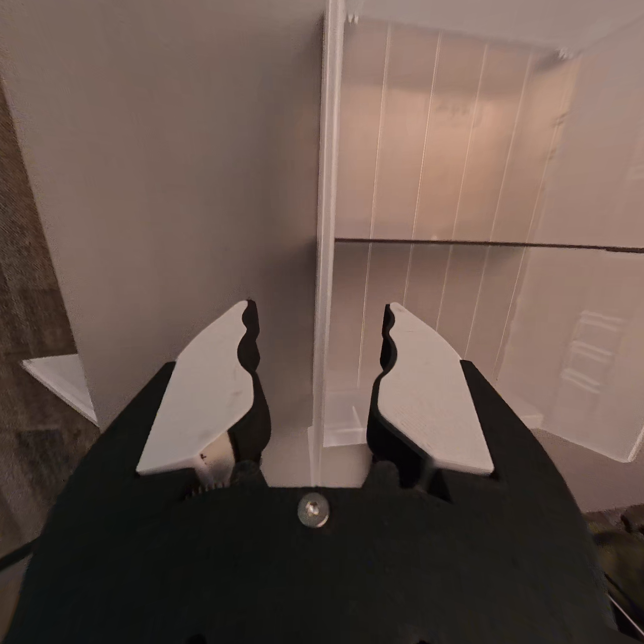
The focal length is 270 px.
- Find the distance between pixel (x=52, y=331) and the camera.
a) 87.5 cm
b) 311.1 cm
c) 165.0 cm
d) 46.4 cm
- a
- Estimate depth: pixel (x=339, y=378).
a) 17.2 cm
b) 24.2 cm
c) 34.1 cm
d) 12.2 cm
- b
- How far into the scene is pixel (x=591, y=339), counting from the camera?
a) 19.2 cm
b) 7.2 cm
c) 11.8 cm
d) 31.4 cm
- a
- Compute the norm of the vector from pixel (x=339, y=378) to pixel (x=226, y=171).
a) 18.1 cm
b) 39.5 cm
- a
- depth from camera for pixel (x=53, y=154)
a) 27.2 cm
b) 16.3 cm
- b
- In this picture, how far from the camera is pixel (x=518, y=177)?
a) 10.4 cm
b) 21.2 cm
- b
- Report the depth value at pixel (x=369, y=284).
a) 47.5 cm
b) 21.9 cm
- b
